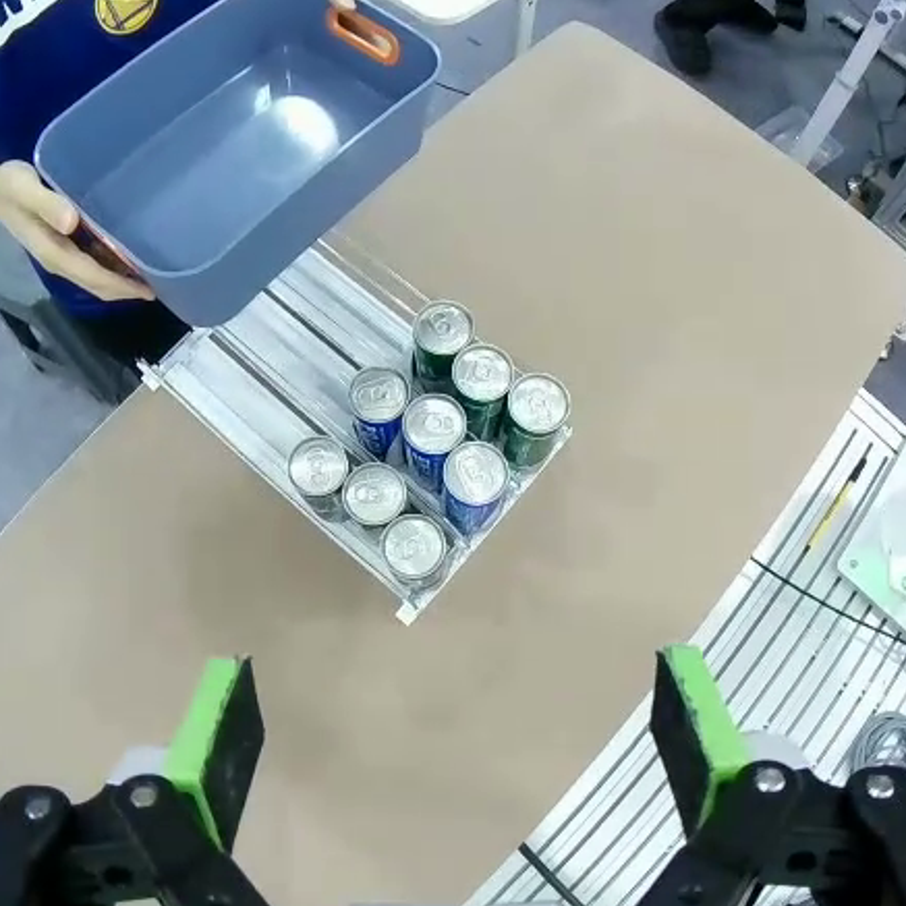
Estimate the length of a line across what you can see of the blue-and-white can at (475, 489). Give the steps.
Real size ≈ 4.7 cm
Edges: (444, 489), (504, 489)
Size in the image = 504 - 444 = 60 px
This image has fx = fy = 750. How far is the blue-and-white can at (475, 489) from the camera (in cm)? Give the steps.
Distance = focal length · real size / size in the image = 750 · 4.7 / 60 = 58.8 cm
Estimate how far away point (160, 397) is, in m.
0.745
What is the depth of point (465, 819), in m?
0.628
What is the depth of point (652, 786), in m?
0.759
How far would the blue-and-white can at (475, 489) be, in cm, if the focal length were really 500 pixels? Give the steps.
Distance = focal length · real size / size in the image = 500 · 4.7 / 60 = 39.2 cm
